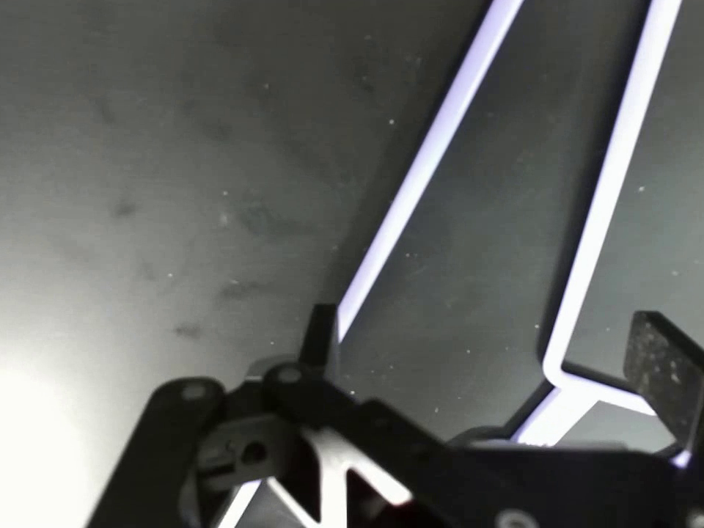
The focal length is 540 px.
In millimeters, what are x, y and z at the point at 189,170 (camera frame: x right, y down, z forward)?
(-50, -29, 170)

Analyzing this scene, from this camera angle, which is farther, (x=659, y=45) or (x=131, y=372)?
(x=131, y=372)

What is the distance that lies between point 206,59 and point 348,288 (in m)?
0.09

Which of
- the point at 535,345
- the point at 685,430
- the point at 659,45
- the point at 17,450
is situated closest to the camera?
the point at 685,430

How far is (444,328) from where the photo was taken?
210mm

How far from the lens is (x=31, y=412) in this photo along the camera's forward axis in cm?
23.3

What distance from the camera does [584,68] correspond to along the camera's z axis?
15.2cm

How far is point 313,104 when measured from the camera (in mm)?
158

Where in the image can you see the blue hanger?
(606, 184)

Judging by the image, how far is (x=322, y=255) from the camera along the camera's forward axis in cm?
19.0

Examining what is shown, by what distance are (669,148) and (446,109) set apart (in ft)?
0.24

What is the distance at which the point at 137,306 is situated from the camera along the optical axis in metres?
0.20

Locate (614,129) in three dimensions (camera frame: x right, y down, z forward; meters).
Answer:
(0.081, -0.042, 0.162)

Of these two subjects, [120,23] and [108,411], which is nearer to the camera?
[120,23]

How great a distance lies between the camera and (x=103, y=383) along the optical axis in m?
0.22

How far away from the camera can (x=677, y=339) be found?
132 mm

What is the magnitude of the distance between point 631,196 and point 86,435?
24.1 centimetres

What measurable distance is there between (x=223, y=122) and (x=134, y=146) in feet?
0.09
